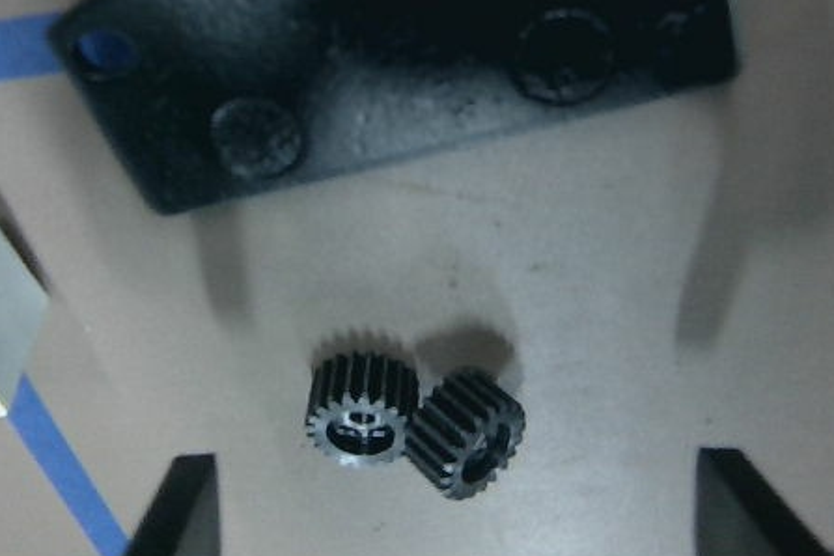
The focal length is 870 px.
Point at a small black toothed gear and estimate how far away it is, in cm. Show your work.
Location: (465, 430)
Endpoints: (423, 474), (504, 393)
Apparent span = √((504 − 423)² + (474 − 393)²) = 115 px
Physical span ≈ 2.1 cm
Depth = focal length × physical span / apparent span = 870 × 2.1 / 115 = 15.9 cm
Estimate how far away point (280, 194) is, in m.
0.144
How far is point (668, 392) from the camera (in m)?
0.166
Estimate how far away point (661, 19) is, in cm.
11.0
